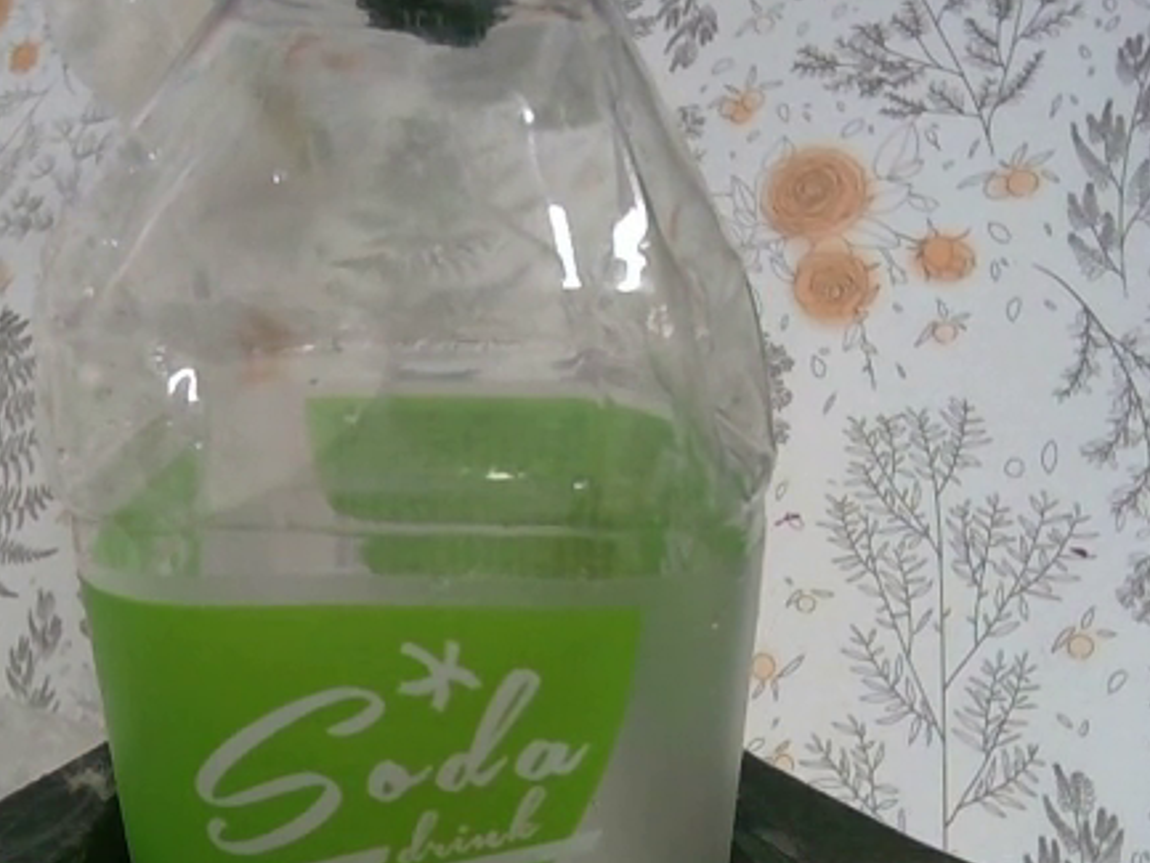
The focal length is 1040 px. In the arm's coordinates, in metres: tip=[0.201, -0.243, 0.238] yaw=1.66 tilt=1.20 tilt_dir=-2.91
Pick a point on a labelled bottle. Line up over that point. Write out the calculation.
Labelled bottle: pixel (420, 718)
Going straight down, the gripper lands at: (431, 690)
Error right in the picture: about 0.028 m
Error up in the picture: about -0.016 m
Picture right, in the arm's axes = (cos(yaw), sin(yaw)) = (cos(1.66), sin(1.66)) = (-0.089, 0.996)
Picture up, in the arm's axes = (-sin(yaw), cos(yaw)) = (-0.996, -0.089)
Move = error right * picture right + error up * picture up = 0.028 * (-0.089, 0.996) + (-0.016) * (-0.996, -0.089) = (0.013, 0.029) m
New position = tip + move = (0.201, -0.243) + (0.013, 0.029) = (0.214, -0.214) m
Distance to move = sqrt(0.013^2 + 0.029^2) = 0.032 m
Lined up already (within 0.02 m)? 0.032 >= 0.02, so no
